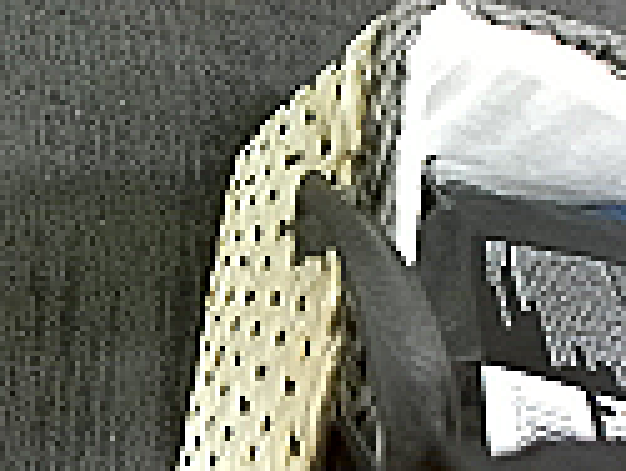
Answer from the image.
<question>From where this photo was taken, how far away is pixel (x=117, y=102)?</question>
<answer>266 millimetres</answer>
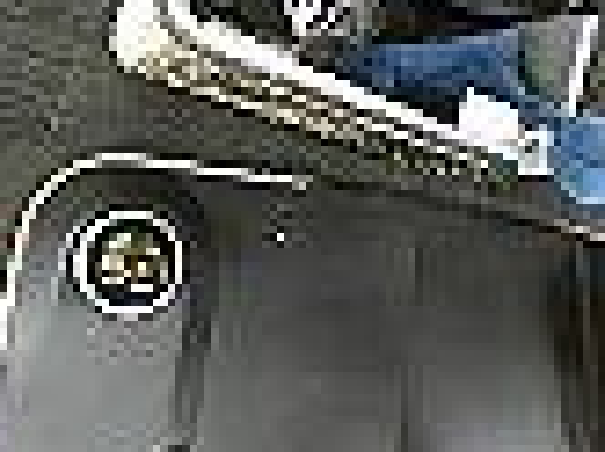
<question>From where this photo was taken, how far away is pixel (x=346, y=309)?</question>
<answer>380 millimetres</answer>
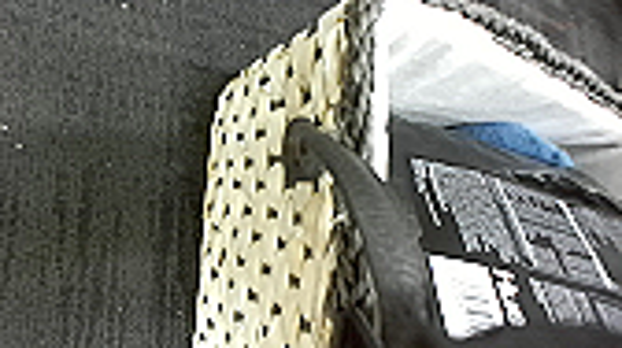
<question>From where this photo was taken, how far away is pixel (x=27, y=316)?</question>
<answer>206 millimetres</answer>
